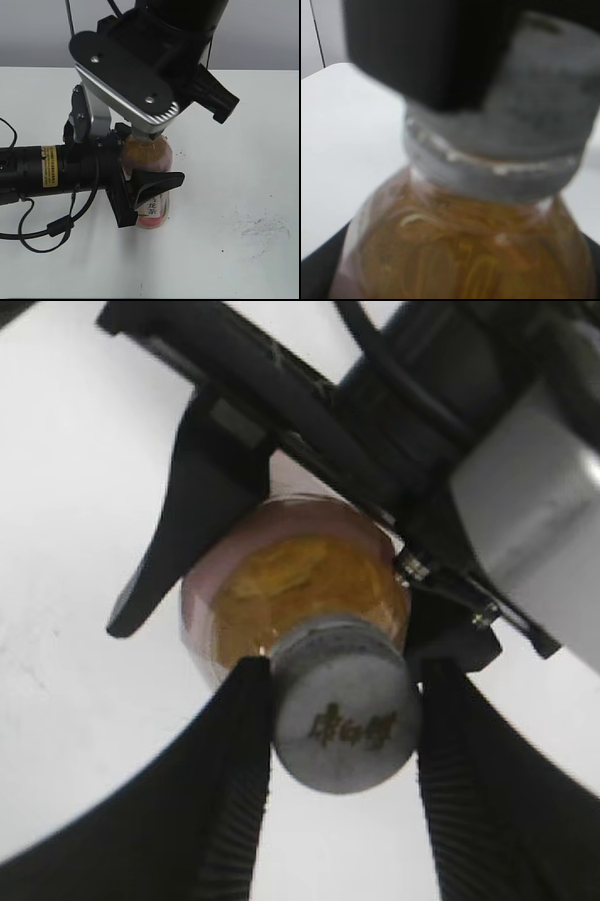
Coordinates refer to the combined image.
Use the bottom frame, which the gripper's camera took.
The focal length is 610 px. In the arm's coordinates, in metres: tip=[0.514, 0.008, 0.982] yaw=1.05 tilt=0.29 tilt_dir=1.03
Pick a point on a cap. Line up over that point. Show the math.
Cap: at (345, 720)
Spot straight below the gripper: (348, 706)
Error right in the image ≈ -0.002 m
Error up in the image ≈ 0.002 m
Image right, in the arm's axes = (cos(yaw), sin(yaw)) = (cos(1.05), sin(1.05)) = (0.498, 0.867)
Image up, in the arm's axes = (-sin(yaw), cos(yaw)) = (-0.867, 0.498)
Move = error right × image right + error up × image up = -0.002 × (0.498, 0.867) + 0.002 × (-0.867, 0.498) = (-0.003, -0.001) m
Target = tip + move = (0.514, 0.008) + (-0.003, -0.001) = (0.511, 0.007) m
Length of the move = √((-0.003)² + (-0.001)²) = 0.003 m
Lined up before moving (within 0.02 m)? 0.003 < 0.02, so yes
